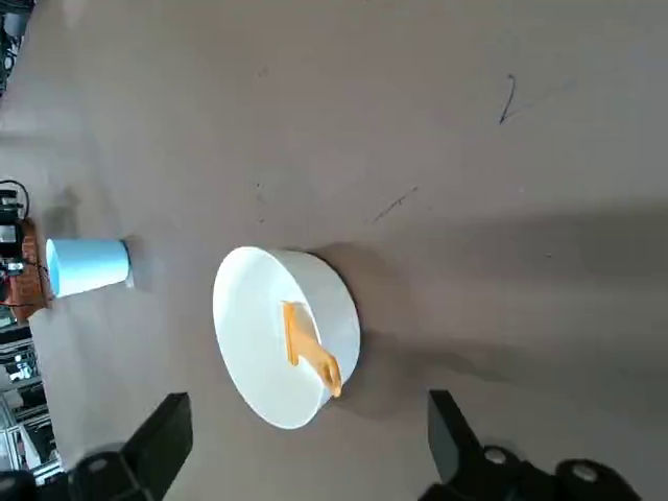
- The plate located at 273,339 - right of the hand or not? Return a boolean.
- False
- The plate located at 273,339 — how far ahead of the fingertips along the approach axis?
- 0.149 metres.
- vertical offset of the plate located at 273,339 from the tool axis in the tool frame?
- Down by 0.029 metres.
